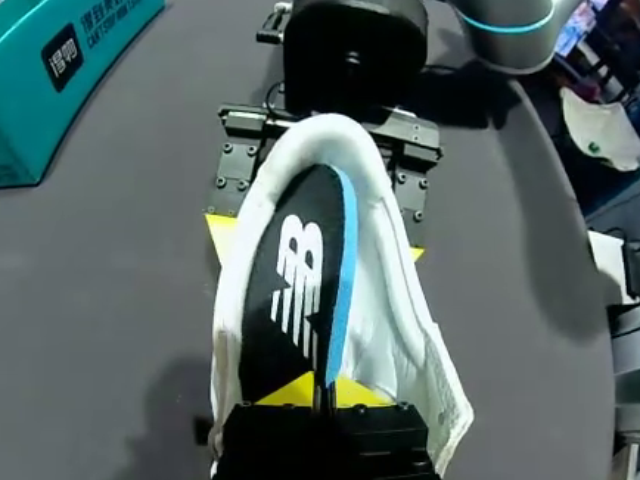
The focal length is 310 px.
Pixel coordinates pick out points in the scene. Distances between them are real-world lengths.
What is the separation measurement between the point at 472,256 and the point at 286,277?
186 millimetres

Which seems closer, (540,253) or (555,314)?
(555,314)

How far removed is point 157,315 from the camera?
18.1cm

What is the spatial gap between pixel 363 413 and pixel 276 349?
44 millimetres

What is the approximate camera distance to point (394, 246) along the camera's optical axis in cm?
12.2

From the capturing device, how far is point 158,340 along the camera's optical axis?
0.175 metres

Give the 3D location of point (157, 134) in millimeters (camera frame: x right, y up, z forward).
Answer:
(-147, 96, 243)

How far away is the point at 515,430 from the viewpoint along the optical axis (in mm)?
177

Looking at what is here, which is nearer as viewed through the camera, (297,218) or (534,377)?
(297,218)

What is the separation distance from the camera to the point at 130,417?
0.488 ft

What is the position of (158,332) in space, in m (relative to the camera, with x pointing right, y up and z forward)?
(-0.106, -0.058, 0.177)

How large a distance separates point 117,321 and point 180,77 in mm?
252

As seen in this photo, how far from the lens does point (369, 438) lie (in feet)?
0.223

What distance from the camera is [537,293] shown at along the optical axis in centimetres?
23.4

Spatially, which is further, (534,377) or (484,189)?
(484,189)

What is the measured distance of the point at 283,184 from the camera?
12.2 cm

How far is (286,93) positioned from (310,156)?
2.58 inches
